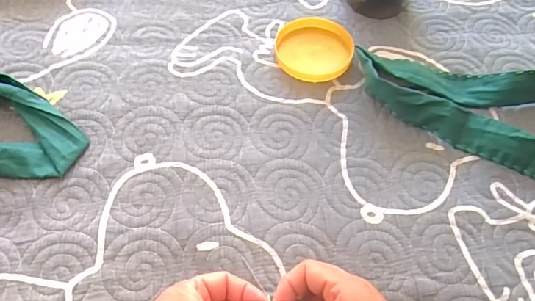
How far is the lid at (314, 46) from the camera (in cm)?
46.7
